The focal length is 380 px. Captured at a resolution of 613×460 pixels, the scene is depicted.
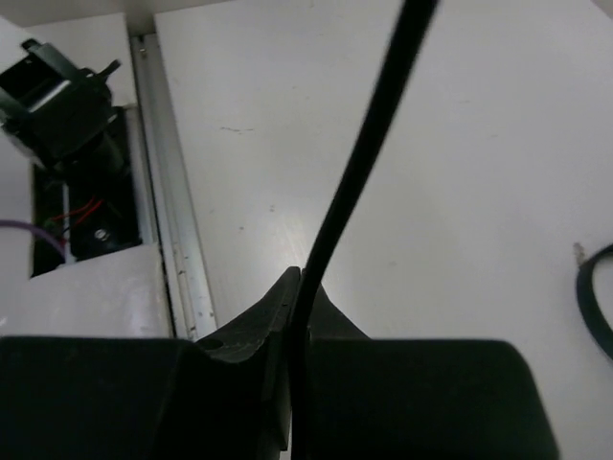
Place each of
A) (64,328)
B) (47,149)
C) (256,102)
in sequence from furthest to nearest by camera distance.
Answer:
(256,102) > (64,328) > (47,149)

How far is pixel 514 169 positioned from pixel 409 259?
18.6 cm

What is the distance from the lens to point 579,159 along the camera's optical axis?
46.1cm

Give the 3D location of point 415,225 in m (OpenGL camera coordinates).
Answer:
(0.110, 0.002, -0.412)

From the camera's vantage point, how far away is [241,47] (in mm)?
538

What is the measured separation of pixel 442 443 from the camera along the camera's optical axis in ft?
0.093

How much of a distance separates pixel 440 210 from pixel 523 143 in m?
0.158

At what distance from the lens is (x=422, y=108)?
493mm

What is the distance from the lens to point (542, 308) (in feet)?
1.220

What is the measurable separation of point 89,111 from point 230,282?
0.651 ft

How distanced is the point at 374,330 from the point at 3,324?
35.0 centimetres

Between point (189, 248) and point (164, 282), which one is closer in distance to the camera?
point (164, 282)

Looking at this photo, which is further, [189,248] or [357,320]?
[189,248]

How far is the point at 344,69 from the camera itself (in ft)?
1.715

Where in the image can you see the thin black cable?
(359, 163)

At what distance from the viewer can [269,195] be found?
42.5 centimetres

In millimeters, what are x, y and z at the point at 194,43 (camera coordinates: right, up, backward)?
(-174, 265, -539)

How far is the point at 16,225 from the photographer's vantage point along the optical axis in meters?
0.397
